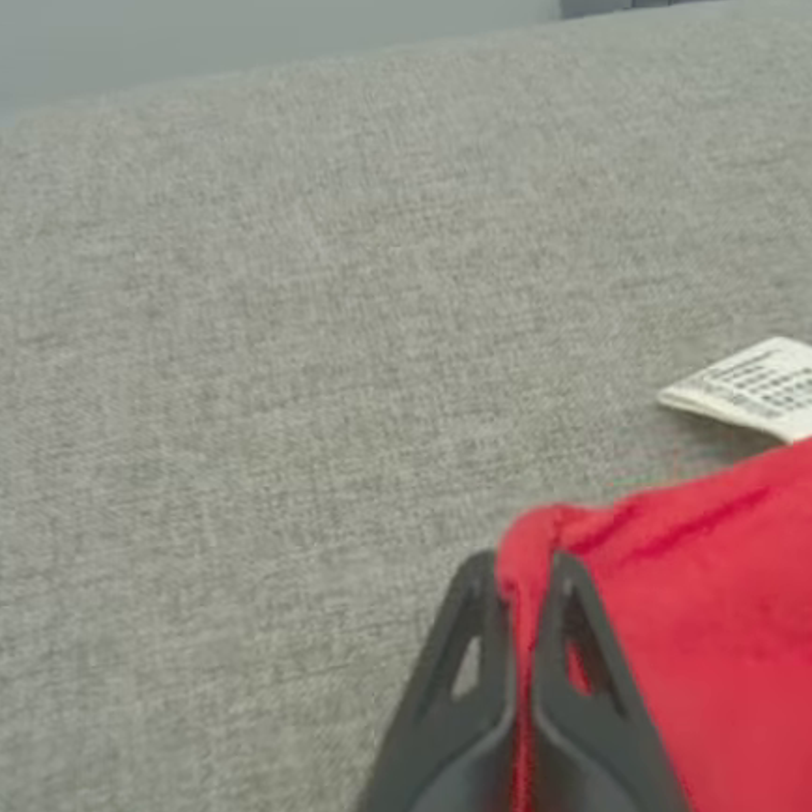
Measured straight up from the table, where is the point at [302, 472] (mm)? around 0 mm
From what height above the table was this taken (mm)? around 116 mm
